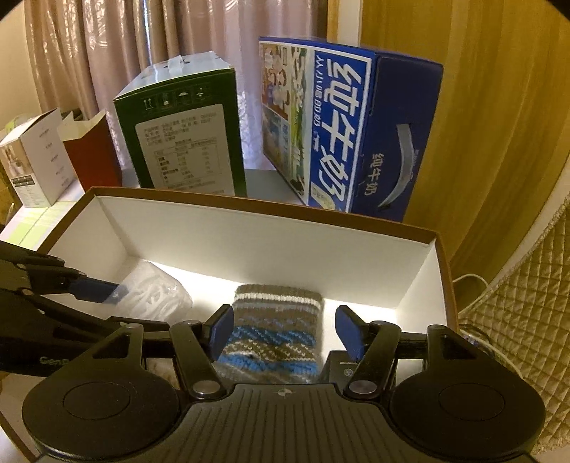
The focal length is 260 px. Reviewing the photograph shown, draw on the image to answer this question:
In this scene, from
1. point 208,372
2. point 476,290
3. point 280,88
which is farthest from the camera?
point 476,290

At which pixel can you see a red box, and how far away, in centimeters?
(93,156), 34.0 centimeters

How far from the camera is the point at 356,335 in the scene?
10.0cm

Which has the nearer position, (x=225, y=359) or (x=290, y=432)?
(x=290, y=432)

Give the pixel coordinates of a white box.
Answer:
[36, 164]

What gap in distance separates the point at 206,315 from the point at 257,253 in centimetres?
8.8

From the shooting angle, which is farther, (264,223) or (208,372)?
(264,223)

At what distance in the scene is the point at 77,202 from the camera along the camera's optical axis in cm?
21.9

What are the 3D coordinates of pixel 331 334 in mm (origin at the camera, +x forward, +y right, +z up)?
(249, 46, -85)

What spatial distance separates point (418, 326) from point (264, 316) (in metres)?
0.135

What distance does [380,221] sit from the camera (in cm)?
18.7

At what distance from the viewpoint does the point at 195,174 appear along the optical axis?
11.30 inches

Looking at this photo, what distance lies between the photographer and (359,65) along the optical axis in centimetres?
17.1

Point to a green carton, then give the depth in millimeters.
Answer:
(185, 135), 249 millimeters

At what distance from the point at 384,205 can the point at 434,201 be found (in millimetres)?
252

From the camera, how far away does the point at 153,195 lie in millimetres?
223

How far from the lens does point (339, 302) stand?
0.270m

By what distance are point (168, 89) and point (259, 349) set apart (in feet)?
0.833

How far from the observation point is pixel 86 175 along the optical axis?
13.83 inches

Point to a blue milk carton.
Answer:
(342, 131)

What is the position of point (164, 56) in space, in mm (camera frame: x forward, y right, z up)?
(917, -556, 891)
